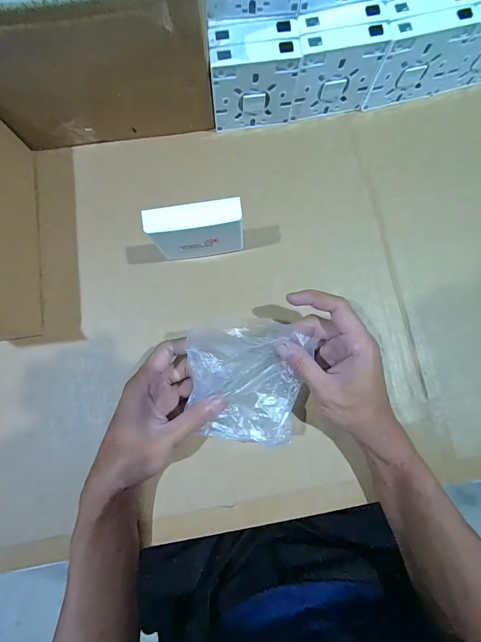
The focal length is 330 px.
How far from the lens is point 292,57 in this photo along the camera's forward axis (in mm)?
304

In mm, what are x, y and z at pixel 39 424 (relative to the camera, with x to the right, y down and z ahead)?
(-214, 110, 349)

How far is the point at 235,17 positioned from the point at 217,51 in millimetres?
37

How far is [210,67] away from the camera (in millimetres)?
304

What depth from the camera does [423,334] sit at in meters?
0.357

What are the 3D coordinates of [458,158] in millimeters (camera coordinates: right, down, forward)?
(243, -181, 367)

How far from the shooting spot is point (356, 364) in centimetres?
27.8

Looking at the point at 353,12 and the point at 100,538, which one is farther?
the point at 353,12

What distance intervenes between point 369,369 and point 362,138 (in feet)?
0.912

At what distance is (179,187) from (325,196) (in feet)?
0.557

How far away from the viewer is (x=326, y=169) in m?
0.386

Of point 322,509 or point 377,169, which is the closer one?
point 322,509

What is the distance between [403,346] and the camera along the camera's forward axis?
1.172ft

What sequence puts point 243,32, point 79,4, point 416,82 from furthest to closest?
point 416,82
point 243,32
point 79,4

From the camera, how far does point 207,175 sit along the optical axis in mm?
382

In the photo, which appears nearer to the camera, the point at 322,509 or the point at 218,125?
the point at 322,509

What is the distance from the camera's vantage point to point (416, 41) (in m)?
0.313

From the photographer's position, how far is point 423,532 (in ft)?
0.942

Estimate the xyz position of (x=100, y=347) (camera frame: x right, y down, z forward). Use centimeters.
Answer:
(-15.2, 2.8, 35.4)

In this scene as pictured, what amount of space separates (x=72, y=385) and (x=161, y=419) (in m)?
0.129

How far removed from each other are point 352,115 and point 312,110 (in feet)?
0.163

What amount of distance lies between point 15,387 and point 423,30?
0.539m

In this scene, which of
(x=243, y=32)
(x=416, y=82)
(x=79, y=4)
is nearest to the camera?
(x=79, y=4)
